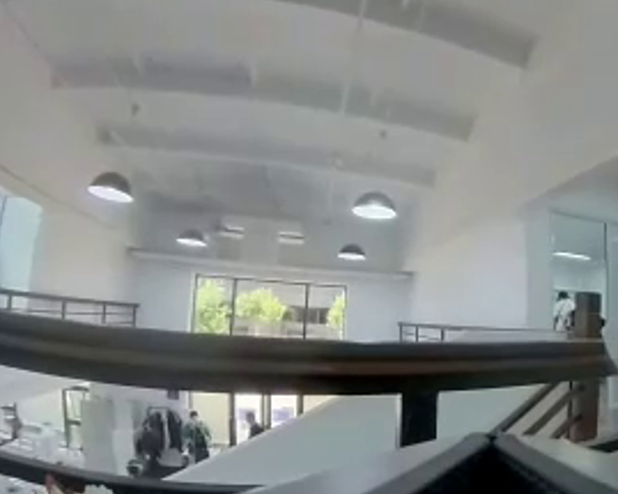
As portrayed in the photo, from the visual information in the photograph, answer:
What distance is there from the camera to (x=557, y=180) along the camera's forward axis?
230.2cm

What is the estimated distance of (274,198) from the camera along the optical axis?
21.556 ft

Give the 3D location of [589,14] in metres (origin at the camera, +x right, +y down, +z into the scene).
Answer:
(2.025, -2.037, 1.917)

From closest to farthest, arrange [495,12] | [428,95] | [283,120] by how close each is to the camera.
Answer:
1. [495,12]
2. [428,95]
3. [283,120]

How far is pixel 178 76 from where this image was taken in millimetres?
4393

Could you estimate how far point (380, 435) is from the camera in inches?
68.21

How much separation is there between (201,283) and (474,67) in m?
6.151

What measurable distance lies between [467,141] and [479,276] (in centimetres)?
186.2

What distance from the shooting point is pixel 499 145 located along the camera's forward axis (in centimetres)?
337.2

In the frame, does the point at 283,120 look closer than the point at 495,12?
No

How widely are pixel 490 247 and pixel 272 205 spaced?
4.209 m

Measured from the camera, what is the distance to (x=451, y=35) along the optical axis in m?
2.865

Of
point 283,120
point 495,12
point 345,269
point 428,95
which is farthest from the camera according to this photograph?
point 345,269

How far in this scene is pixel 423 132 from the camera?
4.262 meters

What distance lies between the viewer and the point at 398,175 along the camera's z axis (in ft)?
17.949

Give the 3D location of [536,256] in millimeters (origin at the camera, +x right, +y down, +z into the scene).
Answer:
(2273, 76, 3025)

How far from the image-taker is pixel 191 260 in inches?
278.30

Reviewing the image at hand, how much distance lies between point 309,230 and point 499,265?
3808 mm

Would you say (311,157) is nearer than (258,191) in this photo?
Yes

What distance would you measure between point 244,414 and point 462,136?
6666mm

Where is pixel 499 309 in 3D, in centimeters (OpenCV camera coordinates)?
(205.8, 70.6, 342.3)

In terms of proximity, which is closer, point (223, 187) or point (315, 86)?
point (315, 86)

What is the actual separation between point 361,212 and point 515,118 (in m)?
1.991
